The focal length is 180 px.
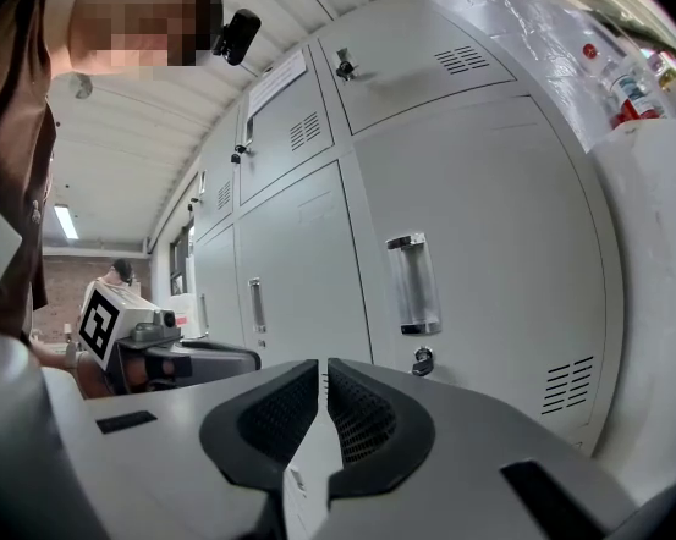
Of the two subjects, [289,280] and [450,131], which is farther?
[289,280]

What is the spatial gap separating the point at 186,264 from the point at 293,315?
2651 mm

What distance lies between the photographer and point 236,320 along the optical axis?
38.1 cm

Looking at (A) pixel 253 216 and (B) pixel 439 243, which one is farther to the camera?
(A) pixel 253 216

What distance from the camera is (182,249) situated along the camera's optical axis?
218.4 centimetres

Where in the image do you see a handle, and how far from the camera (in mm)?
(415,284), 190 mm

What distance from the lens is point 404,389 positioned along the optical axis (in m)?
0.068

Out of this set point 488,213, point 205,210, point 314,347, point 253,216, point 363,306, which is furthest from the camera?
point 205,210

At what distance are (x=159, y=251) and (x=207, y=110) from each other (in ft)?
7.855

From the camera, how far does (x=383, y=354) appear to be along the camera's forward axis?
22.0 cm

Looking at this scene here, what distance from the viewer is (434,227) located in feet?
0.602

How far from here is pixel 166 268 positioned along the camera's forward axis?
91.13 inches

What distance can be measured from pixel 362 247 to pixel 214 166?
0.576m

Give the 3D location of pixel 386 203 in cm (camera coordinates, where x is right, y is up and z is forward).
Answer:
(5.9, 8.0, 21.0)

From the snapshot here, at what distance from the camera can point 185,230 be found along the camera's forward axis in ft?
7.269

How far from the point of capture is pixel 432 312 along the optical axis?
18.1 cm

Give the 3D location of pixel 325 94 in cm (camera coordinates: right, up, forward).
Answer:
(-2.0, 32.9, 26.6)

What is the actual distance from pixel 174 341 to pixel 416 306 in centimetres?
27.5
